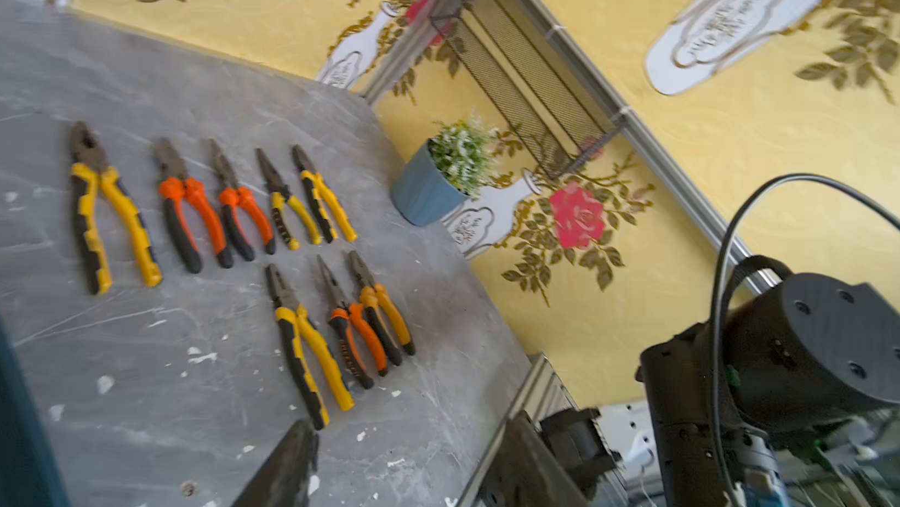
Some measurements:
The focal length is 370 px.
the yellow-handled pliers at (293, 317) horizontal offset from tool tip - left: 0.12 metres
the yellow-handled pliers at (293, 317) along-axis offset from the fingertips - 0.26 metres
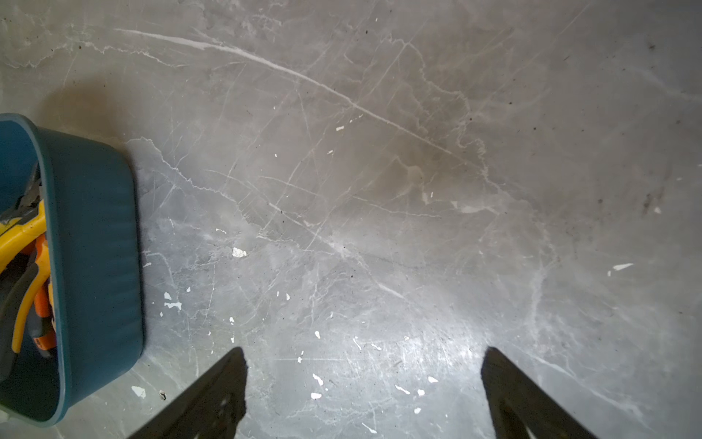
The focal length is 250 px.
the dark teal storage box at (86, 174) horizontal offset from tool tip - left: 0.23 metres
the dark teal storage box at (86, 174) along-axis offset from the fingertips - 0.14 metres
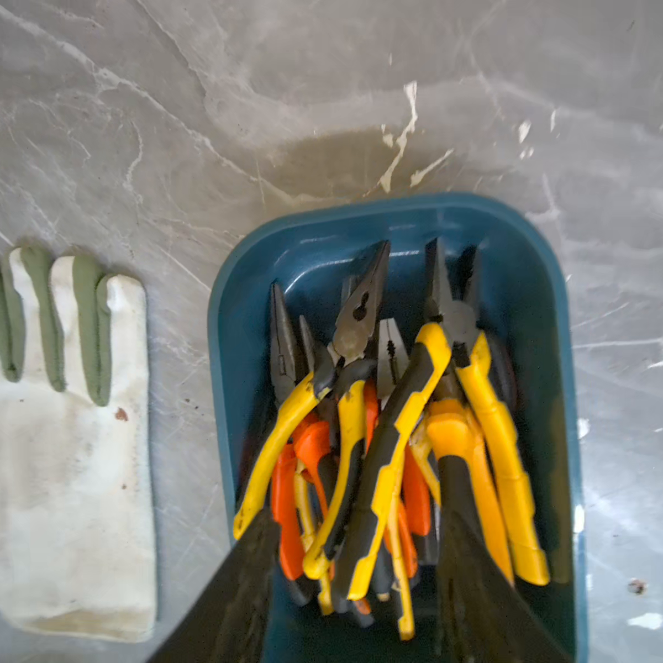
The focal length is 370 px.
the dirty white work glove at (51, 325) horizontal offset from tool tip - left: 0.20 metres
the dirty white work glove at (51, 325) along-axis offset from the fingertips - 0.16 metres
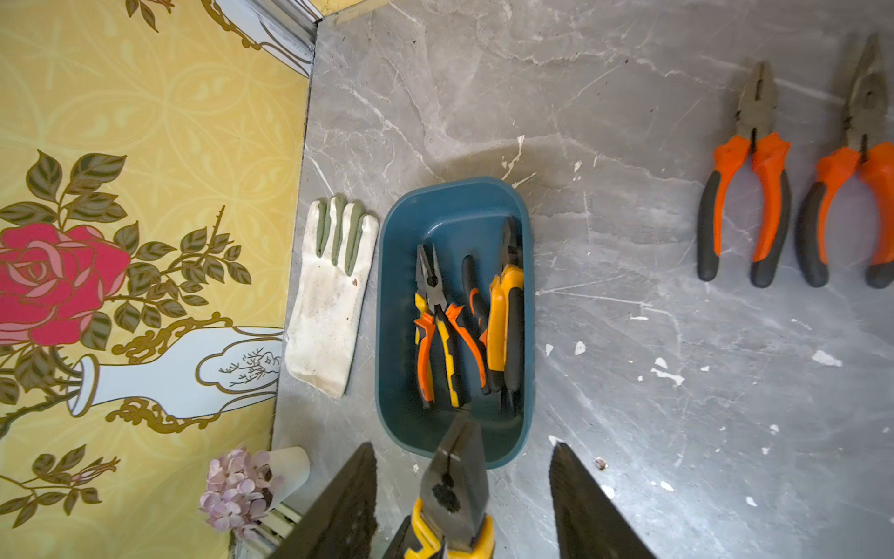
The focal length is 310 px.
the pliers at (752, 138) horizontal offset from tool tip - right: 0.23 metres
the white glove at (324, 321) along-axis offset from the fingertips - 0.31 metres
